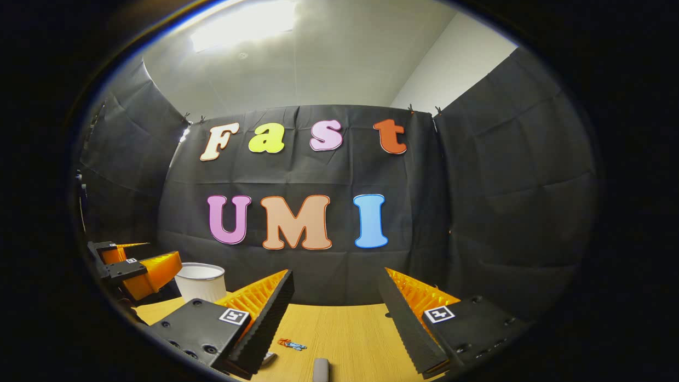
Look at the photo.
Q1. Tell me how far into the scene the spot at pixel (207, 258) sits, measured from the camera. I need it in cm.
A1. 73.5 cm

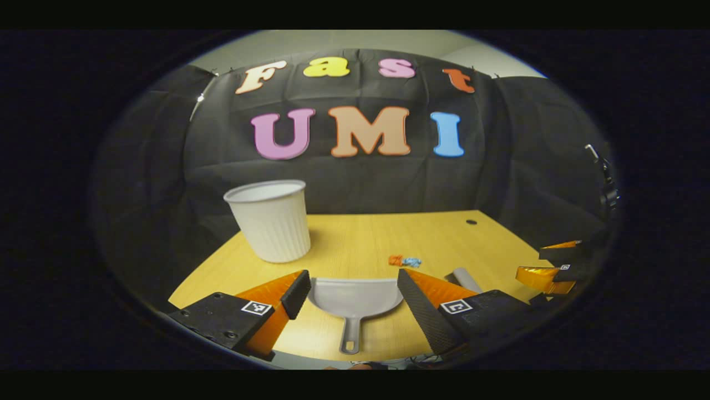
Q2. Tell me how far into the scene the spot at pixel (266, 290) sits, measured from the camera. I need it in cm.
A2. 9.5 cm

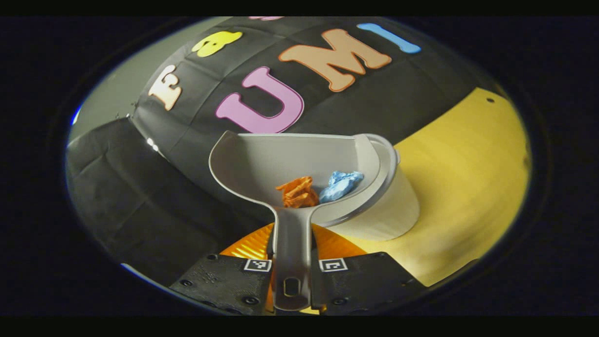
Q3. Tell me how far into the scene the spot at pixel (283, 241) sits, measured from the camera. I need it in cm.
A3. 9.5 cm

